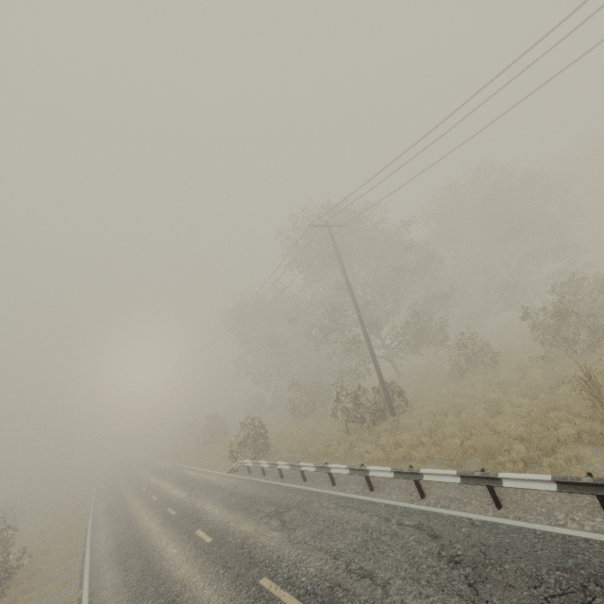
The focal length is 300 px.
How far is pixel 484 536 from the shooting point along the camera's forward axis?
598 cm

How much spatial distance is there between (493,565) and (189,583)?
7864mm

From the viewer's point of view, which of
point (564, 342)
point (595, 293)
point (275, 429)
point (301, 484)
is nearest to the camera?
point (301, 484)

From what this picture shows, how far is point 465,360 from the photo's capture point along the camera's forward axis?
20.1 m

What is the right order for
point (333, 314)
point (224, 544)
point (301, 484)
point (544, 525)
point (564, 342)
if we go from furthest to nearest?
point (333, 314) > point (564, 342) > point (301, 484) > point (224, 544) > point (544, 525)

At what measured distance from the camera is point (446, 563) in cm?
564

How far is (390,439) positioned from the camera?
12469mm

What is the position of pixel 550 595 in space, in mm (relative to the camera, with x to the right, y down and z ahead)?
(3606, 4263, 4379)

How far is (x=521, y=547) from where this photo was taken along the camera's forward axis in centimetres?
539

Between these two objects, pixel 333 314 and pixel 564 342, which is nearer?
pixel 564 342

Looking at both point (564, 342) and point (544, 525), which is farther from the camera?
point (564, 342)

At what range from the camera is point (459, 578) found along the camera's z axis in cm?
522

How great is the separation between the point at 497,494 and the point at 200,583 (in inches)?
318

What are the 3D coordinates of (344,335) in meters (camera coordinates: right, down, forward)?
(3.33, 2.60, 23.44)

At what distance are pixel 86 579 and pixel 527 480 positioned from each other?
15805mm

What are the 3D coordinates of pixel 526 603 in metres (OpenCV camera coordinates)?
(3.26, 4.39, 4.40)

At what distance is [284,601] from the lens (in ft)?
20.6

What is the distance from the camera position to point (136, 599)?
8742 mm

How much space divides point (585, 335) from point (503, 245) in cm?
1752

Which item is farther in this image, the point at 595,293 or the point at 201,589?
the point at 595,293

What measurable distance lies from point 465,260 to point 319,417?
2456 cm

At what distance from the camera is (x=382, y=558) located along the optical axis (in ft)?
21.0
